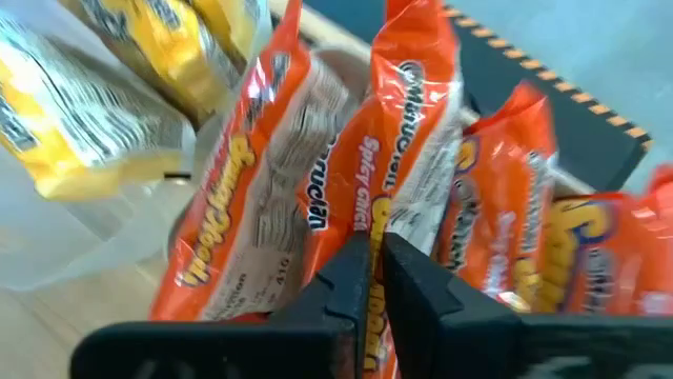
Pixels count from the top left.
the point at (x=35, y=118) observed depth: 13.6 cm
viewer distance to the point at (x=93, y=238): 24.3 cm
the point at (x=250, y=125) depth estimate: 12.8 cm
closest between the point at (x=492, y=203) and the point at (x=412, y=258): The point at (x=412, y=258)
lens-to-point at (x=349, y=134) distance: 10.6 cm
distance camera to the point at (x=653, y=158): 111.0 cm
